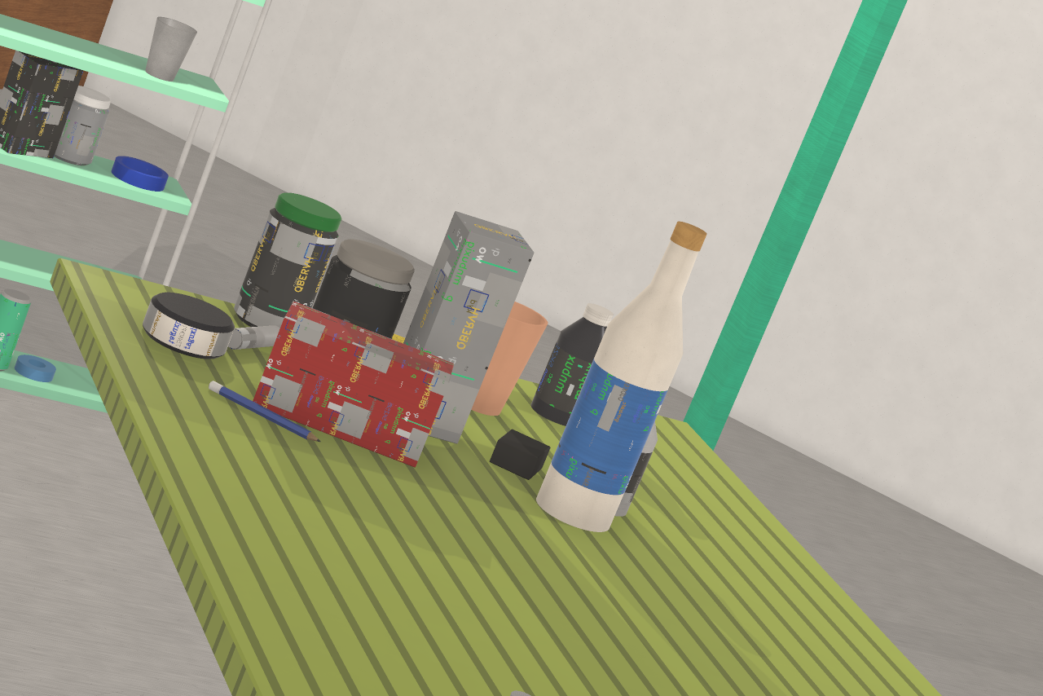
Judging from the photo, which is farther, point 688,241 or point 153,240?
point 153,240

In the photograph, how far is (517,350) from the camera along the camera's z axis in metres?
2.60

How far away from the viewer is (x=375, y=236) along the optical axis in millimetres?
6257

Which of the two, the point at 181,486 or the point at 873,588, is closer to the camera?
the point at 181,486

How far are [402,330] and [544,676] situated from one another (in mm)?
3571

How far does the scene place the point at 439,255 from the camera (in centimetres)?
248.5

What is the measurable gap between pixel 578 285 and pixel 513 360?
11.346 feet

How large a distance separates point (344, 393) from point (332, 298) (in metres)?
0.13

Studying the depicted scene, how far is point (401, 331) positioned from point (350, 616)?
3.58m

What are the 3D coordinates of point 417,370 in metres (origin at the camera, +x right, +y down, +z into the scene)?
(-0.097, 0.021, 2.355)

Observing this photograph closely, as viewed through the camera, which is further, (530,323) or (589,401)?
(530,323)

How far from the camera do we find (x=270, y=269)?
8.451 ft

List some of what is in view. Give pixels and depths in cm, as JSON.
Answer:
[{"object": "jar", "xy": [288, 259], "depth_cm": 257.0}, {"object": "box", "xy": [468, 310], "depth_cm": 244.6}]

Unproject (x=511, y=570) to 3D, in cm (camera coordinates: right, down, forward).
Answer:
(-0.9, 19.5, 222.0)

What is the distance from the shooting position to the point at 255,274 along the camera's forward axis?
2.59 metres

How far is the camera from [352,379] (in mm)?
2359

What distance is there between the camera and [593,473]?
7.809 ft

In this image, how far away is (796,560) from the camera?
8.397ft
